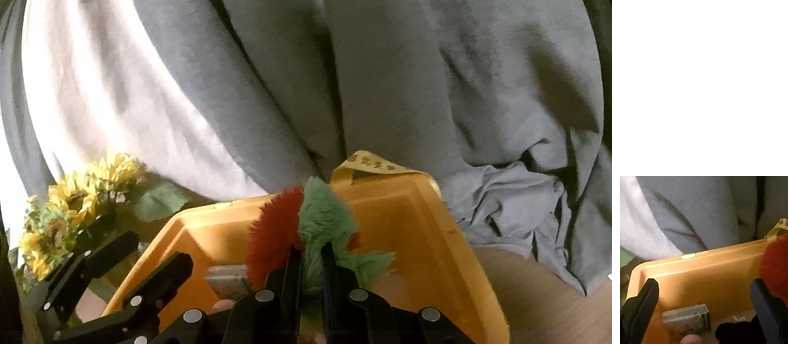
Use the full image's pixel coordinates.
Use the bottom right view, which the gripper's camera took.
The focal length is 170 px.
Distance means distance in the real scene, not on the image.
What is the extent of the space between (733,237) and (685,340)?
191 millimetres

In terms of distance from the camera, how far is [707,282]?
0.251m

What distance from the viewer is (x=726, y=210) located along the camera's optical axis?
0.874ft

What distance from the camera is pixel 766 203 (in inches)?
10.58

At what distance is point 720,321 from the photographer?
0.946ft

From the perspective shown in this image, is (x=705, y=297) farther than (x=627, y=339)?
Yes

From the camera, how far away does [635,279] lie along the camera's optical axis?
201 millimetres

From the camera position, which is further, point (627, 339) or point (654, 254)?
point (654, 254)

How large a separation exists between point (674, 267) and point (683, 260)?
16mm

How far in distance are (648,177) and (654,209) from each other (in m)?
0.081

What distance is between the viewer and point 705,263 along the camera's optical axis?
23.8 centimetres

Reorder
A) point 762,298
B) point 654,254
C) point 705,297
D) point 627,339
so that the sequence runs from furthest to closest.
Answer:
point 654,254 → point 705,297 → point 762,298 → point 627,339

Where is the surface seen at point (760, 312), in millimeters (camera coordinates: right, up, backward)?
(34, -32, -96)

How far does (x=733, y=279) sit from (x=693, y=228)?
0.107 metres

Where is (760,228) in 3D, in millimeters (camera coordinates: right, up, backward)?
(108, 57, -306)

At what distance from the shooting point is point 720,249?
0.818ft

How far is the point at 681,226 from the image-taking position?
0.321 metres
